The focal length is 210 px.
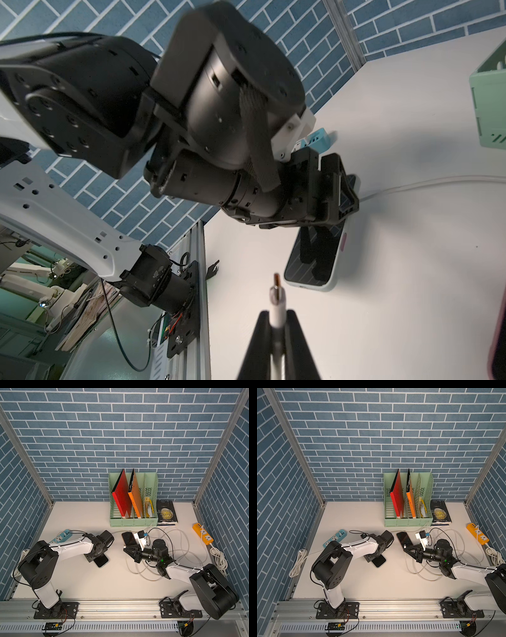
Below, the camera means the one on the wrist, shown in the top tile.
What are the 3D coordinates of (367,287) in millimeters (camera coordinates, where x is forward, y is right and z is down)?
(222, 127, 101)

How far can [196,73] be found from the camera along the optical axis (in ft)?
0.379

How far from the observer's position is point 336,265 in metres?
0.217

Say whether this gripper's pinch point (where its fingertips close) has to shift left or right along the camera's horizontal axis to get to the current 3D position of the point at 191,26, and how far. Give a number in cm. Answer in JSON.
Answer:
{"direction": "left", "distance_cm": 3.8}

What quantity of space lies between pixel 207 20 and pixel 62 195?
33.5 centimetres

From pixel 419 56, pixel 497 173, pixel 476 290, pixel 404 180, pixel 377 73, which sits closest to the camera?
pixel 476 290

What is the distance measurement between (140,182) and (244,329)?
1.692 ft

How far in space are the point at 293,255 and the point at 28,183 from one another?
34.5 centimetres

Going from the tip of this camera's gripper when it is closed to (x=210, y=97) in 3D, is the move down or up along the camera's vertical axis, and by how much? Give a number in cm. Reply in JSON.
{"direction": "up", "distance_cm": 9.8}

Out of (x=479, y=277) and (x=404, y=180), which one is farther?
(x=404, y=180)

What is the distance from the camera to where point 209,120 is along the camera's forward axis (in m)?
0.121

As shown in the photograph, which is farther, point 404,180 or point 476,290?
point 404,180

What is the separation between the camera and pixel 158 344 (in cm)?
41.9

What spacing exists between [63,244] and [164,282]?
0.162 meters

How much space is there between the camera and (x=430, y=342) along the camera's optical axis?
0.523ft

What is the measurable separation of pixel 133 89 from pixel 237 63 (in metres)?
0.068

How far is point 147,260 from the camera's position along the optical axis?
38.1cm

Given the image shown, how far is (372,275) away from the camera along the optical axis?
8.88 inches

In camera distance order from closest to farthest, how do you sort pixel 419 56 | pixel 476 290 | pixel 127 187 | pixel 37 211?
pixel 476 290 → pixel 37 211 → pixel 419 56 → pixel 127 187

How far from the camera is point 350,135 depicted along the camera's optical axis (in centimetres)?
43.8

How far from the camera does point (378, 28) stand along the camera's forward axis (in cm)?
55.7

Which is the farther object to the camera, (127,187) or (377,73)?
(127,187)

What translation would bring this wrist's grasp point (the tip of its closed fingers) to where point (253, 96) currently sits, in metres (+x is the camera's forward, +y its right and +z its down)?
(0.015, -0.009, -0.097)

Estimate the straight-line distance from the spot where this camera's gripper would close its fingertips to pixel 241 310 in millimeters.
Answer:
274

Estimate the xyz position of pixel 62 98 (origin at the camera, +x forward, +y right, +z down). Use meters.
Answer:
(0.122, -0.098, -0.044)

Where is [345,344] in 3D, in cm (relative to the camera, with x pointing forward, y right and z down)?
(20.2, 9.3, 14.5)

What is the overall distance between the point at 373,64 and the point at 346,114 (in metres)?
0.225
